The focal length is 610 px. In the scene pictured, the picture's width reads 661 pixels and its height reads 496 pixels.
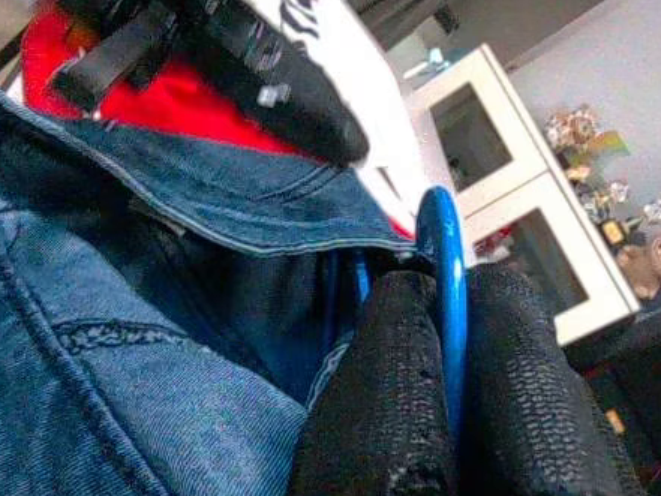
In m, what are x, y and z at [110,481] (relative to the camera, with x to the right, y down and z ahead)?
(-0.043, 0.046, 0.125)

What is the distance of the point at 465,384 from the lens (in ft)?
0.227

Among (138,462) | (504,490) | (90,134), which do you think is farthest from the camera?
(90,134)

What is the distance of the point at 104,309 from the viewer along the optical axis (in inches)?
6.66

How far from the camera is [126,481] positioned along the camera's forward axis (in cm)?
12.3

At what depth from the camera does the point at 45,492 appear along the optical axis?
0.435 feet

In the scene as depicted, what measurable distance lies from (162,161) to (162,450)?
4.67 inches

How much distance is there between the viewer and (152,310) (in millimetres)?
176

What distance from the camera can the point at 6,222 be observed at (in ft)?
0.632

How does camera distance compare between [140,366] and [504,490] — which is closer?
[504,490]

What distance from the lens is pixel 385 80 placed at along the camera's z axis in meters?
0.961

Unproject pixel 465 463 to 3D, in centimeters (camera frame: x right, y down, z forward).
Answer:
(1.5, 2.3, 6.5)

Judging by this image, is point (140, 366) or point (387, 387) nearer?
point (387, 387)

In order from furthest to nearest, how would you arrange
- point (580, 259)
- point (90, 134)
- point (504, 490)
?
1. point (580, 259)
2. point (90, 134)
3. point (504, 490)

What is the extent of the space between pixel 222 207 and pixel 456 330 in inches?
6.02

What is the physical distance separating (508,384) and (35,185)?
0.602ft

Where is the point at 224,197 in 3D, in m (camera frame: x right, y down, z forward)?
(-0.037, -0.018, 0.220)

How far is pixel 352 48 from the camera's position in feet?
3.035

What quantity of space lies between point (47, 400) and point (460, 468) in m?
0.111

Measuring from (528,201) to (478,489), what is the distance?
1320 mm

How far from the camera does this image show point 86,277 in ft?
0.604

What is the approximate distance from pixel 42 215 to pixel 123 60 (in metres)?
0.056
